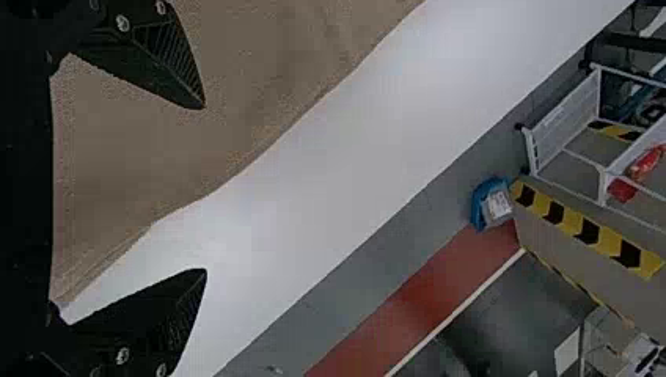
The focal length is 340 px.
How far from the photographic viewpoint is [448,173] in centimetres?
176.8

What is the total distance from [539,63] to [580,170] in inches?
74.17

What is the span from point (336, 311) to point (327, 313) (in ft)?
0.202

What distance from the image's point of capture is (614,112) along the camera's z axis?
213.6 cm

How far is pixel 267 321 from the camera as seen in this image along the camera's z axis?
420mm

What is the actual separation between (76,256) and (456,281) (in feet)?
8.165

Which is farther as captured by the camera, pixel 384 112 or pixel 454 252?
pixel 454 252

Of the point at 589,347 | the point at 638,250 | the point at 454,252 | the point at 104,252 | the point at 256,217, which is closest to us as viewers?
the point at 104,252

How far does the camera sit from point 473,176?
6.215 feet

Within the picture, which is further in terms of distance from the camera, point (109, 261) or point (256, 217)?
point (256, 217)

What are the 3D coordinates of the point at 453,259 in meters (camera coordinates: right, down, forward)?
(0.762, 0.484, 2.257)

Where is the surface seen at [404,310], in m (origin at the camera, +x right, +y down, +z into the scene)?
(0.440, 0.818, 2.260)

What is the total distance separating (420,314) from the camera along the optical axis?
2.408 m

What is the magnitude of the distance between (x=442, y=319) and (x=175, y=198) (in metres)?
2.735

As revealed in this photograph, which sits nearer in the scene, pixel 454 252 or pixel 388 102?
pixel 388 102

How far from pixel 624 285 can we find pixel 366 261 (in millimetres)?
1388

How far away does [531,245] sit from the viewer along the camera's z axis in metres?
2.455

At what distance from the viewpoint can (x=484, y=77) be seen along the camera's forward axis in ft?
1.316

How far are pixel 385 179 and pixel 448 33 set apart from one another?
0.168 m

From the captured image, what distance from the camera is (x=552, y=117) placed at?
1838 millimetres

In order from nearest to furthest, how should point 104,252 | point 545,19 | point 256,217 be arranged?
point 104,252 < point 256,217 < point 545,19

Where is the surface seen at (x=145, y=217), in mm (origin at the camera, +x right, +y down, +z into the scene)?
(-158, 25, 279)

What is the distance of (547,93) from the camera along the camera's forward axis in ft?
6.081
